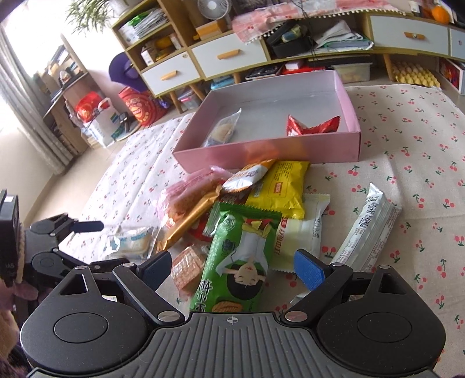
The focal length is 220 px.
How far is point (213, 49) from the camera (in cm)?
90.8
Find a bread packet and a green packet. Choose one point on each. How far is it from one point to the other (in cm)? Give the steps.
Bread packet: at (250, 174), depth ≈ 22.5 cm
Green packet: at (239, 257), depth ≈ 15.8 cm
Gap in the image plane ≈ 7.1 cm
Depth gap = 22.5 - 15.8 = 6.7 cm
Straight-line distance = √(gap in the image plane² + depth gap²) = √(7.1² + 6.7²) = 9.8 cm
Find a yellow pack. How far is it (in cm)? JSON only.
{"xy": [280, 190], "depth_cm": 21.1}
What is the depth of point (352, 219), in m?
0.193
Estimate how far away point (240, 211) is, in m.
0.189
